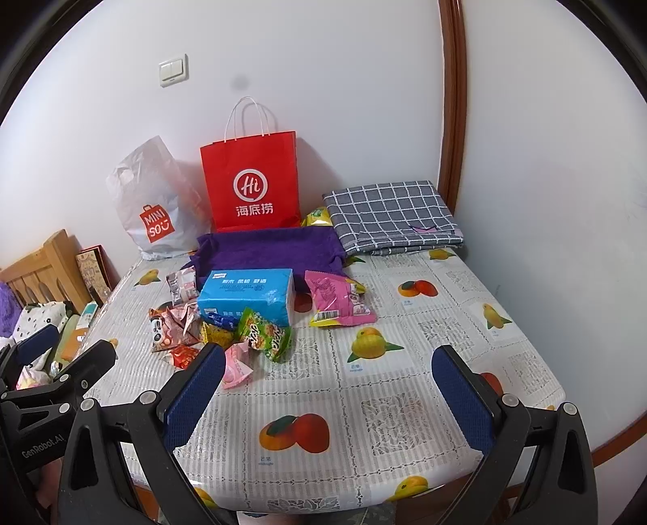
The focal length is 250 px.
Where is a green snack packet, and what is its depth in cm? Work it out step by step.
Pixel: (270, 339)
Opposite edges: (238, 323), (286, 347)
Apparent size = √((286 − 238)² + (347 − 323)²) = 54 px
Real size ≈ 7.8 cm
Depth = focal length × real size ÷ apparent size = 250 × 7.8 ÷ 54 = 36.1 cm
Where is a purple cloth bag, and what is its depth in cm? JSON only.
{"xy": [315, 248], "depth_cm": 58.9}
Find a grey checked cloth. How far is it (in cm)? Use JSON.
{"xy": [394, 217], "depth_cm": 63.8}
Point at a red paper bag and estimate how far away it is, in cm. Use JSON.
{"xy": [250, 174], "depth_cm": 53.5}
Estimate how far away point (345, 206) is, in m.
0.643
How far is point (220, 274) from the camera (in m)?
0.419
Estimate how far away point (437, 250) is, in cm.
58.8
